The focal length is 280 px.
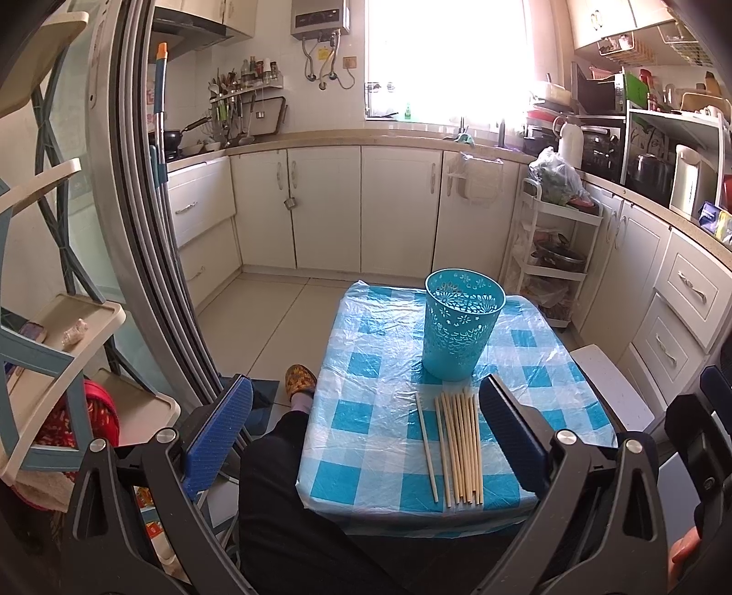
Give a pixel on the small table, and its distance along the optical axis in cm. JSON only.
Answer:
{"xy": [366, 362], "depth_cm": 50.1}

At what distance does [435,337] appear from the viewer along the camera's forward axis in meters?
0.427

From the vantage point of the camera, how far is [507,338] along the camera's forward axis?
21.53 inches

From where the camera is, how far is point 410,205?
1.258 meters

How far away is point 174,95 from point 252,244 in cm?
123.3

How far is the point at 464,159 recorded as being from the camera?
1.001m

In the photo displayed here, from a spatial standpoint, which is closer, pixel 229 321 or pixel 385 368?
pixel 385 368

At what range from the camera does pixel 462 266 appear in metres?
1.370

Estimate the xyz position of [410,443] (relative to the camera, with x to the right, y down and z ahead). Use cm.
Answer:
(6.7, 20.8, 36.0)

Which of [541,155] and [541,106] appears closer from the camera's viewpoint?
[541,155]

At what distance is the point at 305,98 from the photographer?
4.797 ft

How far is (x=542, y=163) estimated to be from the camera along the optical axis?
86.8 centimetres

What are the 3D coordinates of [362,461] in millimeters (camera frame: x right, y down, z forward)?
(-2, 220, 335)

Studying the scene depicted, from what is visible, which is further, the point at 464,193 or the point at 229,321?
the point at 229,321

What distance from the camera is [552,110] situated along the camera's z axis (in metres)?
1.009

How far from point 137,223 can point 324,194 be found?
1112 mm

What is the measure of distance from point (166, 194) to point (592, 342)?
1532 millimetres

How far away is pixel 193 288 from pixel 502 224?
1.523 m
